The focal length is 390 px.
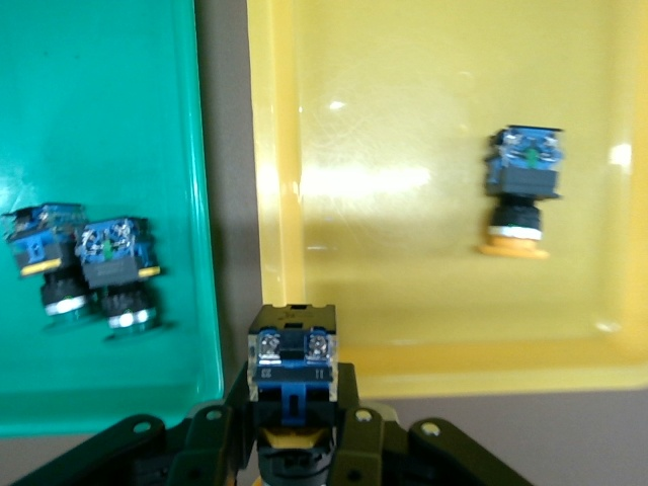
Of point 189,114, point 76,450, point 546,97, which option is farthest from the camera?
point 546,97

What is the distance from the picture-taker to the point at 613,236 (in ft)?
0.859

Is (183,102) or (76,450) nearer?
(76,450)

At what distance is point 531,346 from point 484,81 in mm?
179

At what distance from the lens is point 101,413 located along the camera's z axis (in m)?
0.258

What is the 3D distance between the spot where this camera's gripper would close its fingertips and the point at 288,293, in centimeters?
8.9

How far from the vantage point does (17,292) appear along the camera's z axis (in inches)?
10.59

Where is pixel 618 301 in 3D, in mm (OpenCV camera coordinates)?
(199, 39, 265)

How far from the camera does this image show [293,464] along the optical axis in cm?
12.5

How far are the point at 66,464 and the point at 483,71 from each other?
0.928ft

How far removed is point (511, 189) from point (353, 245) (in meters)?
0.102

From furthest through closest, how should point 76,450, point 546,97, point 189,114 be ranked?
point 546,97, point 189,114, point 76,450

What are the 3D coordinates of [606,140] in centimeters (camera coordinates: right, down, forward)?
(18.5, -6.9, 25.6)

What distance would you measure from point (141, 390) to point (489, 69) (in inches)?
12.56

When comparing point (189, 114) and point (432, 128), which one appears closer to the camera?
point (189, 114)

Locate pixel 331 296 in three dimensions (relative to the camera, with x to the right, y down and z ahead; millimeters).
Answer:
(3, 35, 267)

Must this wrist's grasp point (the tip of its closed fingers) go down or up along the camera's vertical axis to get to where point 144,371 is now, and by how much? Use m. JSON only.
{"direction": "down", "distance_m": 0.029}

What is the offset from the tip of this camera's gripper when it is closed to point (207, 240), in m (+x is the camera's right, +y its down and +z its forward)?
(-0.063, -0.062, 0.079)

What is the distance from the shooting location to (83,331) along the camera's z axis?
0.889 ft

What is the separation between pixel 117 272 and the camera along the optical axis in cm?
23.6

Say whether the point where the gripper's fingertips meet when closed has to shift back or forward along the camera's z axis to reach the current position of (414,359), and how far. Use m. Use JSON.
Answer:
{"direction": "forward", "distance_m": 0.095}

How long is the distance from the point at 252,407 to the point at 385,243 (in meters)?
0.157

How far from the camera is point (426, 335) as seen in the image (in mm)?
269

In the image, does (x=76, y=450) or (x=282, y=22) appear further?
(x=282, y=22)

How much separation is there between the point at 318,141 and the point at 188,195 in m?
0.090

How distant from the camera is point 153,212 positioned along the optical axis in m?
0.263

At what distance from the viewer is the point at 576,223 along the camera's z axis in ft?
0.858
